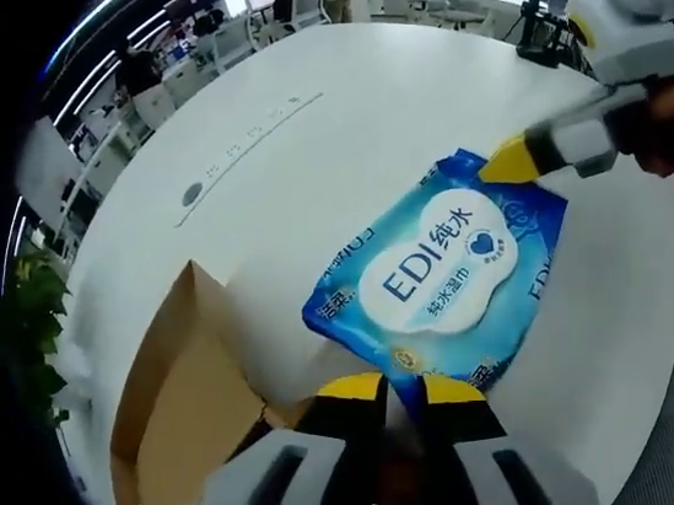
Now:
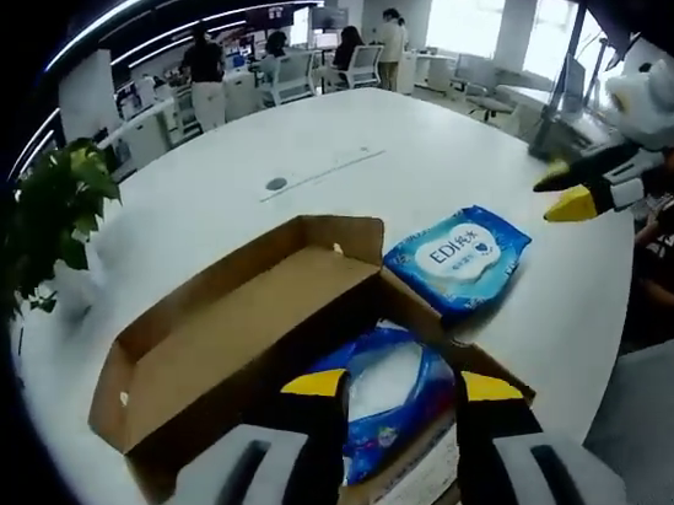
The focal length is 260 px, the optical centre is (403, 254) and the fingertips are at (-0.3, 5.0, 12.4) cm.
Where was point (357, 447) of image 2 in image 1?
out of view
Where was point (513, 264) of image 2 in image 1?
[544, 272]
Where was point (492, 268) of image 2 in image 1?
[506, 288]
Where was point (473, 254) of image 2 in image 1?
[467, 267]
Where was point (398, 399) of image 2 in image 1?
out of view
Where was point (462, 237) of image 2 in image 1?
[443, 227]
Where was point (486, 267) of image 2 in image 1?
[495, 290]
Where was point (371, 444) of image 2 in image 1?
out of view
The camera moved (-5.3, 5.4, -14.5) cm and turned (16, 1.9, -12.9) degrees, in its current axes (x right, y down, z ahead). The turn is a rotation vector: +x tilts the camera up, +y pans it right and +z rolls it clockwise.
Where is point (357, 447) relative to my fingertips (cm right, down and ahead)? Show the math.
In image 1: out of view, so can't triangulate
Depth by eye ≈ 14.7 cm
Right of the camera ≈ -3.3 cm
Down from the camera ≈ 13.9 cm
From the fingertips = (right, down, depth) − fingertips = (-3.3, 13.9, 14.7) − (-0.3, 5.0, 12.4) = (-3.0, 8.9, 2.3) cm
Would the fingertips close on that exact spot? no
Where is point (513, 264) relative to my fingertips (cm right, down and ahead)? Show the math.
In image 1: (544, 272)
Lens distortion: large, but it has little effect on this depth
With the camera's turn undone = (544, 272) rotated by (-16, -1.9, 12.9) degrees = (527, 380)
Shift in y = 380 − 264 = 116 px
Pixels from centre = 380 − 254 = 126 px
Depth = (focal length × move down − pixels from centre × move ahead) / shift = (260 × 5.4 − 126 × (-14.5)) / 116 = (1404 − (-1827)) / 116 = 3231 / 116 = 27.9 cm
Right of the camera ≈ 12.6 cm
Down from the camera ≈ 1.2 cm
From the fingertips = (right, down, depth) − fingertips = (12.6, 1.2, 27.9) − (-0.3, 5.0, 12.4) = (12.9, -3.8, 15.5) cm
Would the fingertips close on that exact spot? no
